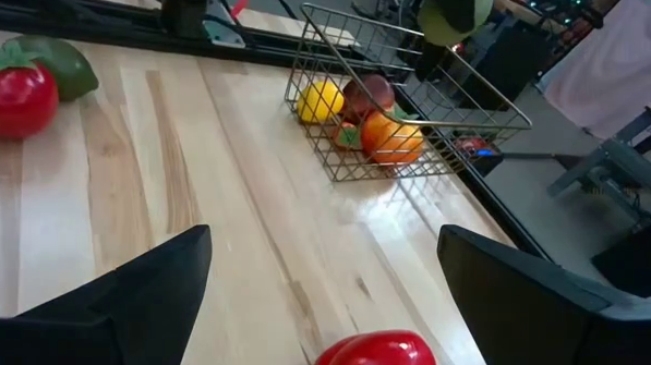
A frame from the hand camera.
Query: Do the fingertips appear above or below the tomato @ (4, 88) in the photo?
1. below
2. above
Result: 1. below
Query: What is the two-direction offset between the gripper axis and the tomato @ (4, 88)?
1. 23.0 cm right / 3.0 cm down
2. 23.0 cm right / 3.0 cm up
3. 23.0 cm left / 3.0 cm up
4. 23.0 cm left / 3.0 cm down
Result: 3. 23.0 cm left / 3.0 cm up
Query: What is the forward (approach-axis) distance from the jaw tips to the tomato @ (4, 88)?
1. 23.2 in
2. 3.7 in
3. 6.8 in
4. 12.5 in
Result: 3. 6.8 in
